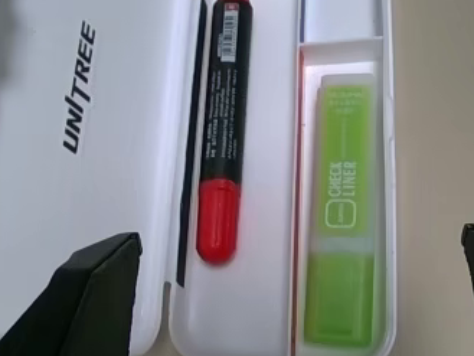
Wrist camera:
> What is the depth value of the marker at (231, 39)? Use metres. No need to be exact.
Maybe 0.25 metres.
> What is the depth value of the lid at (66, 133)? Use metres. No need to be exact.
Maybe 0.21 metres.
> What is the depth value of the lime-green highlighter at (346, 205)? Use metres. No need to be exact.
Maybe 0.23 metres.
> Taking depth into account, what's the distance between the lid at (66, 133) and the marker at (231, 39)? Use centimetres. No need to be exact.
Approximately 9 centimetres.
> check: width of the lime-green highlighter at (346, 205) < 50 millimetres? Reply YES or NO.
YES.
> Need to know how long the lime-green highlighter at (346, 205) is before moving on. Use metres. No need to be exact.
I'd guess 0.11 metres.
